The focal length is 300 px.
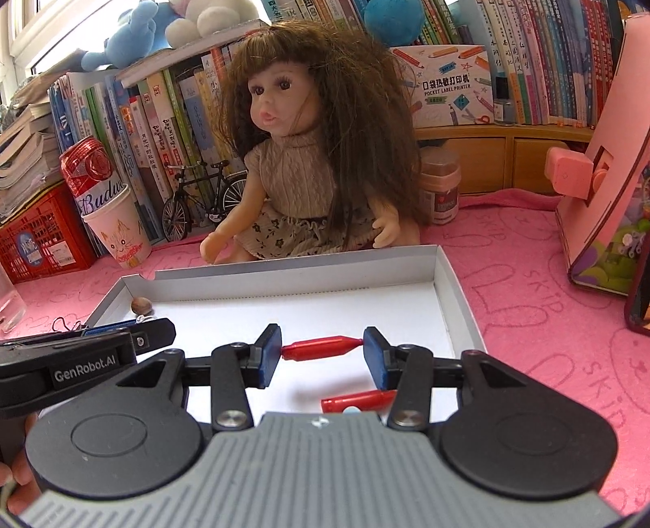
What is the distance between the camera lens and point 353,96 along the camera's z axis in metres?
0.20

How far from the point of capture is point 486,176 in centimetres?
31.8

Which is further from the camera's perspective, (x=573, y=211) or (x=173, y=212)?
(x=173, y=212)

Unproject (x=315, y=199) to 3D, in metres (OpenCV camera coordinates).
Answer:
(-0.005, -0.054, 0.272)

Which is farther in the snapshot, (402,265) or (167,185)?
(167,185)

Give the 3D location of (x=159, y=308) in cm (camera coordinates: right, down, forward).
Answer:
(-15.8, 4.8, 26.2)

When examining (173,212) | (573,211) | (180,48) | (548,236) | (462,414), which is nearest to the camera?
(462,414)

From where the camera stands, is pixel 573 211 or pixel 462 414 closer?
pixel 462 414

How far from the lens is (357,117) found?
21.2cm

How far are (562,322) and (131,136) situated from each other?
52.7 cm

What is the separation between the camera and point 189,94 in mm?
331

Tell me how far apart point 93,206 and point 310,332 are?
0.31 meters

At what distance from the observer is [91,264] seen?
0.40 metres

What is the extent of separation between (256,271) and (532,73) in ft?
1.32

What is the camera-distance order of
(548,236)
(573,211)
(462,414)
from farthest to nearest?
(548,236), (573,211), (462,414)

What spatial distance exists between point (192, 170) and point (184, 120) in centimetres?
7.1

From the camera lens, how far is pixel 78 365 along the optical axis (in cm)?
8.6

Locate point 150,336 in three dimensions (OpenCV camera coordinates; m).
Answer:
(-0.106, 0.048, 0.161)

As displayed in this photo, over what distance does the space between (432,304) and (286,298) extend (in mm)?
116

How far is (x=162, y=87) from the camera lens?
1.020 feet

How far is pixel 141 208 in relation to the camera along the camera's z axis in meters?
0.38

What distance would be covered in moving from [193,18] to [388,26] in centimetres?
26.3

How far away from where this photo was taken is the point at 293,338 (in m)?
0.21
